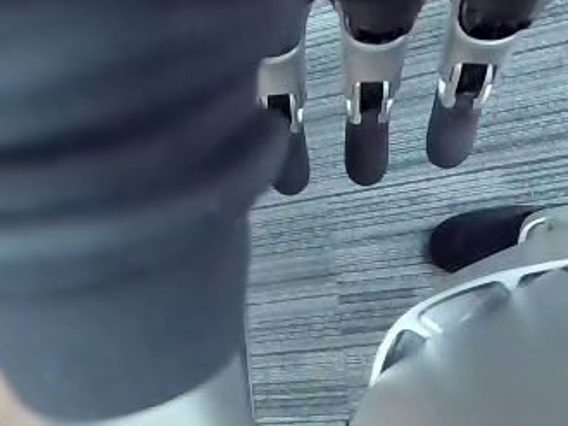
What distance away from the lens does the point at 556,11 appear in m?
0.575

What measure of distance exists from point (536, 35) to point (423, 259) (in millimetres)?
257

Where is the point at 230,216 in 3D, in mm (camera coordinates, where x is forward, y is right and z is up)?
(72, -7, -1)

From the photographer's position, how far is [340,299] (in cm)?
59.4

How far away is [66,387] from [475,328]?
138 mm

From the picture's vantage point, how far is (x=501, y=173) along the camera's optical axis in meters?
0.565

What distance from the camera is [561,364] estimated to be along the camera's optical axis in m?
0.132

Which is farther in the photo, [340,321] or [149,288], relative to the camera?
[340,321]

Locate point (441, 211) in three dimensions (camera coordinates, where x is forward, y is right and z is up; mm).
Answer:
(578, 171, 1)

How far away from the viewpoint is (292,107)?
177mm

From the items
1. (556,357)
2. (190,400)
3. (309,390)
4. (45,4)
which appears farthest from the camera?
(309,390)

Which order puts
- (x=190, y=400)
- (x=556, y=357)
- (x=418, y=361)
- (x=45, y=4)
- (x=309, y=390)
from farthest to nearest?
(x=309, y=390) > (x=418, y=361) > (x=556, y=357) > (x=190, y=400) > (x=45, y=4)

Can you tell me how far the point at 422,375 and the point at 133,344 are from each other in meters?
0.110

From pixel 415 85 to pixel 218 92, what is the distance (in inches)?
22.61

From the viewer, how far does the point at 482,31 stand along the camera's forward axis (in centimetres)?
14.8

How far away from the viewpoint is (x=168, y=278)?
0.069m

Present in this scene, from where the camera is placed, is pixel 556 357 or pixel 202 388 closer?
pixel 202 388

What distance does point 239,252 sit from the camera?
76 millimetres

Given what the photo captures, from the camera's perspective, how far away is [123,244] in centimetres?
6.4

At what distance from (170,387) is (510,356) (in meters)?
0.110

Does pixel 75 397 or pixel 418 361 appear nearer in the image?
pixel 75 397

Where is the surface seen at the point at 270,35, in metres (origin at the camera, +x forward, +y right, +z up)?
(0.071, -0.002, 0.022)

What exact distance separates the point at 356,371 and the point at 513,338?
443 mm
